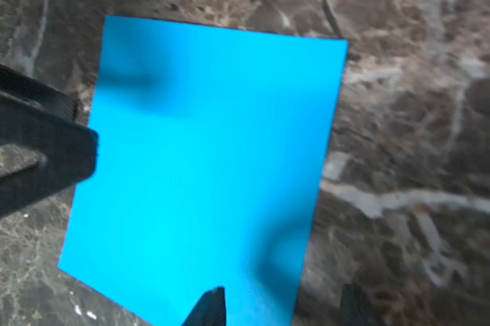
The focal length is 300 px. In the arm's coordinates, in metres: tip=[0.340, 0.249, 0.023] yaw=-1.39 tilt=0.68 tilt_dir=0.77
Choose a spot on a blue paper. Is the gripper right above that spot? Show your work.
Blue paper: at (213, 106)
Going straight down, the gripper lands at: (294, 286)
Gap right in the picture ~ -0.035 m
Gap up in the picture ~ 0.062 m
Picture right, in the arm's axes = (cos(yaw), sin(yaw)) = (cos(-1.39), sin(-1.39)) = (0.180, -0.984)
Picture up, in the arm's axes = (-sin(yaw), cos(yaw)) = (0.984, 0.180)
Move = gap right * picture right + gap up * picture up = -0.035 * (0.180, -0.984) + 0.062 * (0.984, 0.180) = (0.055, 0.046) m
Goal = tip + move = (0.340, 0.249) + (0.055, 0.046) = (0.395, 0.295) m
Distance to move = sqrt(0.055**2 + 0.046**2) = 0.072 m
Lined up (within 0.02 m)? 0.072 >= 0.02, so no
